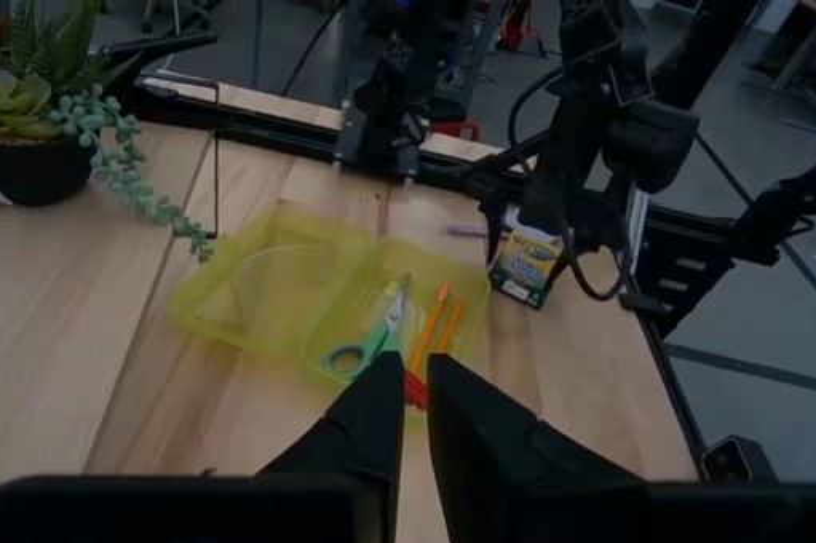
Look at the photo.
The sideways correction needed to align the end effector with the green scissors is 3.0 cm left.
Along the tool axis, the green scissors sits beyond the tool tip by 36.0 cm.
